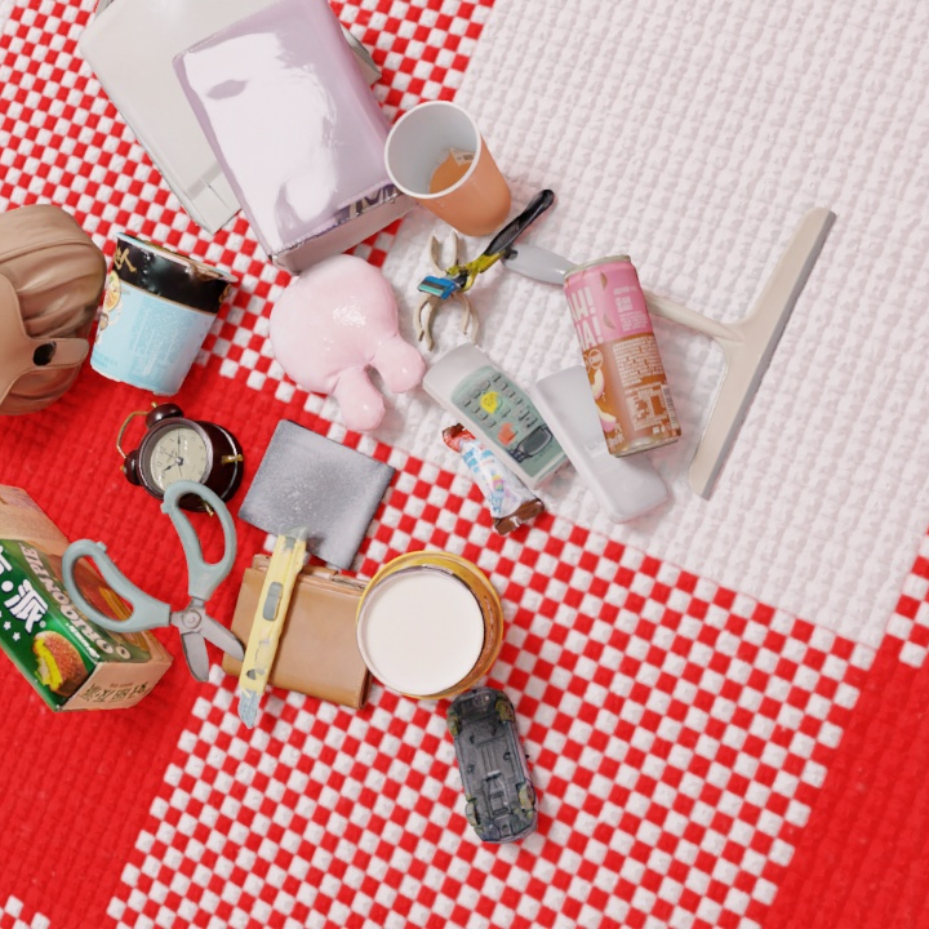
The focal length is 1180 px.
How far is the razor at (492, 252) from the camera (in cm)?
98.0
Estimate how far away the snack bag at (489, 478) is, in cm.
96.6
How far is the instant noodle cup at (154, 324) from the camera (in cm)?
104.2
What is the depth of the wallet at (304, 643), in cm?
99.3
